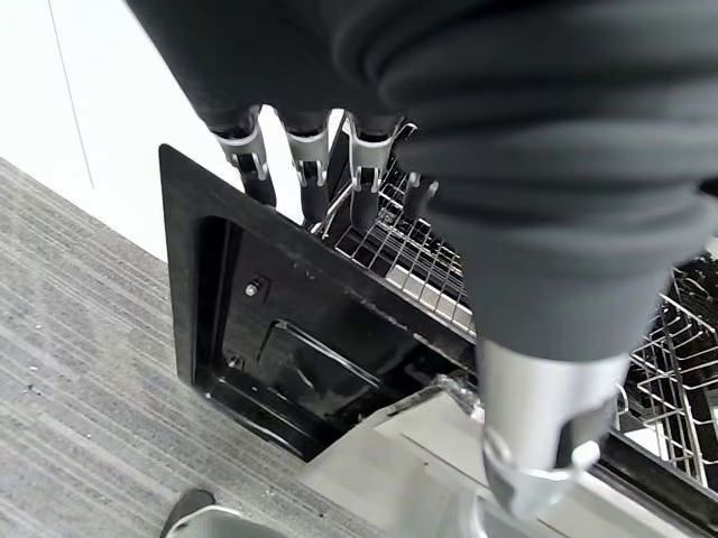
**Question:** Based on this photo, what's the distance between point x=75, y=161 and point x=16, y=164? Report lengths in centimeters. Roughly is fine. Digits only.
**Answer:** 24

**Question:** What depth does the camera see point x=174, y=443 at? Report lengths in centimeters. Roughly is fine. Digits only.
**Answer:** 61

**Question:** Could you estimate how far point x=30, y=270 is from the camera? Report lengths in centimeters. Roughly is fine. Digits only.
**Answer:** 68

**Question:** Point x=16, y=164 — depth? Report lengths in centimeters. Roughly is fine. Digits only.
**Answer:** 76

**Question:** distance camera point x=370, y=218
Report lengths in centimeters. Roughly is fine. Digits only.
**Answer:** 19

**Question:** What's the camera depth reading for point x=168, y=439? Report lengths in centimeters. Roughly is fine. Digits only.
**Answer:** 61

